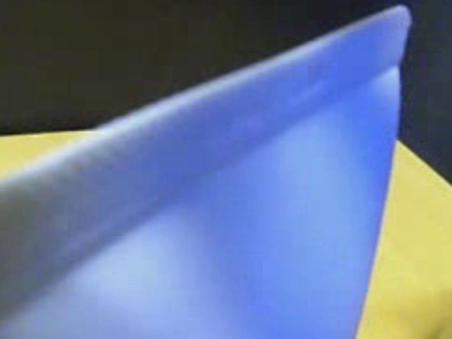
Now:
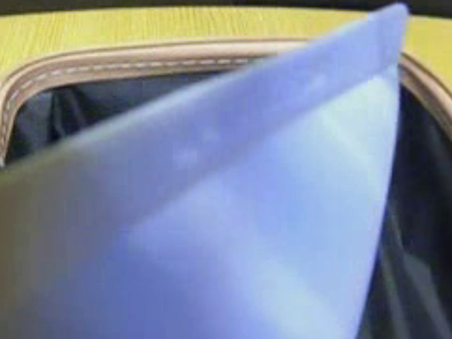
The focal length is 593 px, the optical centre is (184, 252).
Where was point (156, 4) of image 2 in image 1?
out of view
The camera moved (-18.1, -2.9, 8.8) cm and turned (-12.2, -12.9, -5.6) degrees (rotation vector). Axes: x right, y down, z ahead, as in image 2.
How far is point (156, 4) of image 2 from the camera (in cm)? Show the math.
In image 1: out of view, so can't triangulate
Depth by eye ~ 40.8 cm
